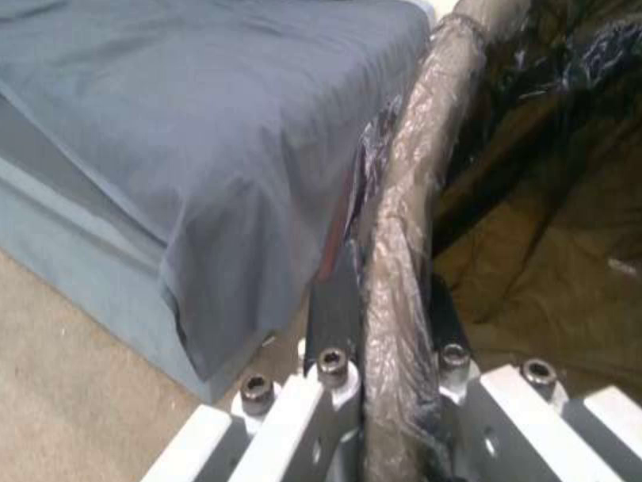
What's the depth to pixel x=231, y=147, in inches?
Roughly 15.1 inches.
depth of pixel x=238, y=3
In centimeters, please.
Depth: 75.5 centimeters.
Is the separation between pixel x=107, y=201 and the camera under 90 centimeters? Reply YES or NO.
YES
